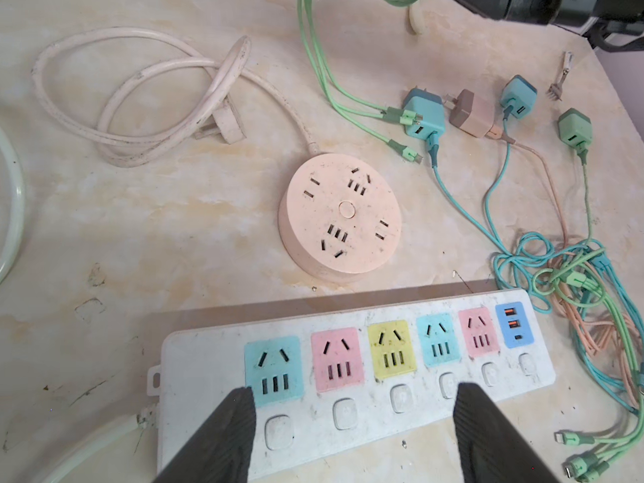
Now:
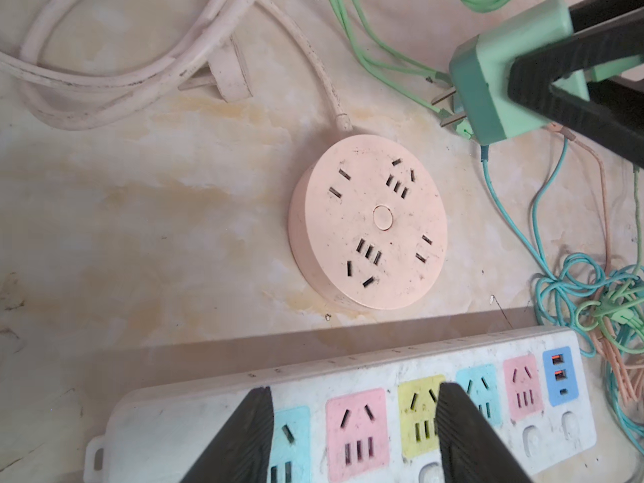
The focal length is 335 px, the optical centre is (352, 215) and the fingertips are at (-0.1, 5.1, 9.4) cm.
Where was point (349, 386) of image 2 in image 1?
[327, 325]
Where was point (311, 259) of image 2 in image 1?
[294, 240]
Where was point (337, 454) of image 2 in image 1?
[322, 372]
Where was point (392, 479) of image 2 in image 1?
[367, 392]
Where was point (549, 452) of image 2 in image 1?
[509, 384]
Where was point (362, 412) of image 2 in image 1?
[340, 344]
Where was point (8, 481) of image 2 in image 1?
[99, 394]
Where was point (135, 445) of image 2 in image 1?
[178, 357]
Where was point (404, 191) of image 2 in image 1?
[363, 190]
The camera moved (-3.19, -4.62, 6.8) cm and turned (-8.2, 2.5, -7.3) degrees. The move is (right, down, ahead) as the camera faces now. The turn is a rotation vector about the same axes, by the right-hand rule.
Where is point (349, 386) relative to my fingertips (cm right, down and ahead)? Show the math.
Same point in image 1: (327, 325)
Lens distortion: small
Without the rotation = (327, 325) rotated by (8.2, -2.5, 7.3) degrees = (303, 270)
Disparity in y = 270 - 386 = -116 px
Pixels from centre = 270 - 215 = 55 px
Depth = (focal length × move down - pixels from centre × move ahead) / disparity = (335 × (-4.62) - 55 × 6.8) / (-116) = (-1547.7 - 374) / (-116) = -1921.7 / (-116) = 16.6 cm
Right of the camera ≈ -0.2 cm
Down from the camera ≈ 8.0 cm
From the fingertips = (right, down, depth) - fingertips = (-0.2, 8.0, 16.6) - (-0.1, 5.1, 9.4) = (-0.1, 2.9, 7.2) cm
Between the fingers? no
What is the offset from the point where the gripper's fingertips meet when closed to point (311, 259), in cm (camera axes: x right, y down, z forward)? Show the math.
Same point in image 1: (294, 240)
Lens distortion: small
Without the rotation = (294, 240) rotated by (8.2, -2.5, 7.3) degrees = (279, 184)
Disparity in y = 184 - 259 = -75 px
Pixels from centre = 184 - 215 = -31 px
Depth = (focal length × move down - pixels from centre × move ahead) / disparity = (335 × (-4.62) - (-31) × 6.8) / (-75) = (-1547.7 - (-210.8)) / (-75) = -1336.9 / (-75) = 17.8 cm
Right of the camera ≈ -2.2 cm
Down from the camera ≈ 2.2 cm
From the fingertips = (right, down, depth) - fingertips = (-2.2, 2.2, 17.8) - (-0.1, 5.1, 9.4) = (-2.1, -2.9, 8.4) cm
Between the fingers? no
